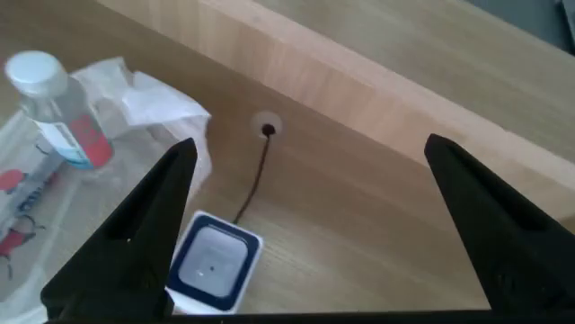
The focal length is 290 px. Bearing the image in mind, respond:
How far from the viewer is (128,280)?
0.223ft

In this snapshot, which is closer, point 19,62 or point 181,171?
point 181,171

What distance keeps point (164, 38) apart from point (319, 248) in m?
0.460

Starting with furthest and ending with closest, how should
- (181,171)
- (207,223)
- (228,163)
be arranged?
1. (228,163)
2. (207,223)
3. (181,171)

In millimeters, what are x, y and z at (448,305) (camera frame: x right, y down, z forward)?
(253, 225, 453)

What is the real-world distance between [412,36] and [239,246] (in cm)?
29.7

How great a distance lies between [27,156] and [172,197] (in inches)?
14.80

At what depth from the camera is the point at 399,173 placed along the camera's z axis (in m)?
0.536

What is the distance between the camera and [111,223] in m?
0.078

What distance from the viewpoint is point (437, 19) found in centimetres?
31.9

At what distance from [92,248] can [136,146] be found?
0.407 metres

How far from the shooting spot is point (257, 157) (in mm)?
481

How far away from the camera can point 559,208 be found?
1.731ft

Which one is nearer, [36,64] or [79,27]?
[36,64]

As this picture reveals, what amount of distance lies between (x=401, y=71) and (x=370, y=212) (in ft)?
0.921

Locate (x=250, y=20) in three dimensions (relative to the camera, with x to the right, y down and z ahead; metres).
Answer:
(-0.034, -0.132, 0.273)

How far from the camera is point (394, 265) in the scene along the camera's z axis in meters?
0.459

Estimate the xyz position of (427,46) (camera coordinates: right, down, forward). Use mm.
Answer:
(141, -115, 292)

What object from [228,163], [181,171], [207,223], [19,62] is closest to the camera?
[181,171]

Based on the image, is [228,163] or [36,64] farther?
[228,163]

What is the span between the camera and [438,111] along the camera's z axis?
0.272 meters

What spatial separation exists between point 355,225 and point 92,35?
0.555 metres

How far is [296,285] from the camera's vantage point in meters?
0.410
